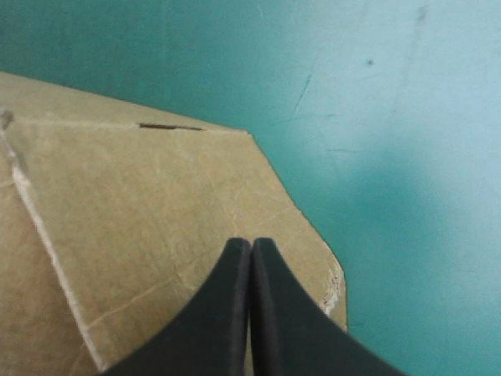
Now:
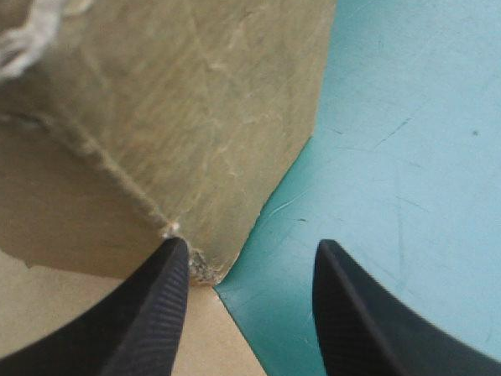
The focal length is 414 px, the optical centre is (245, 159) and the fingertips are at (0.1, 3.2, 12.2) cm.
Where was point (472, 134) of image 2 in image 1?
[368, 65]
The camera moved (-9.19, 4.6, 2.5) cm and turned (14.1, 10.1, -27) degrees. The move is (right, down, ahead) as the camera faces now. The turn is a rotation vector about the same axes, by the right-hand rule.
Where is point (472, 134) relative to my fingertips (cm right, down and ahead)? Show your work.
In image 1: (368, 65)
Lens distortion: small
Corrected for the turn = (368, 65) rotated by (-14.1, -10.1, 27) degrees = (298, 213)
Parallax in x = 298 - 472 = -174 px
Pixels from centre = 298 - 245 = 53 px
Depth = (focal length × move right - pixels from centre × move ahead) / parallax = (414 × (-9.19) - 53 × 2.5) / (-174) = (-3804.66 - 132.5) / (-174) = -3937.16 / (-174) = 22.6 cm
Right of the camera = (x - centre x) × depth / focal length = (472 - 245) × 22.6 / 414 = 12.4 cm
Down from the camera = (y - centre y) × depth / focal length = (134 - 159) × 22.6 / 414 = -1.4 cm
Offset = (right, down, depth) - fingertips = (12.4, -1.4, 22.6) - (0.1, 3.2, 12.2) = (12.3, -4.6, 10.4) cm
Between the fingers? no
